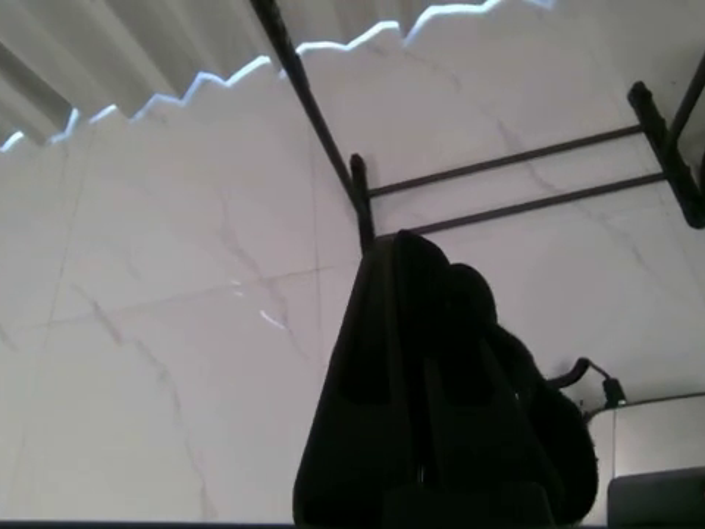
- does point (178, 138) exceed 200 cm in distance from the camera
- No.
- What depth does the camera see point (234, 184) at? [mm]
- ~1377 mm.
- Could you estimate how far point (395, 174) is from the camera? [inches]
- ~49.4 in.
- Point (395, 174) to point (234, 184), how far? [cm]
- ~47.0 cm.
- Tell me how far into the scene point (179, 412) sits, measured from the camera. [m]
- ~1.094 m.
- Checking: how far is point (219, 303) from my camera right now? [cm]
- ~120.9 cm.
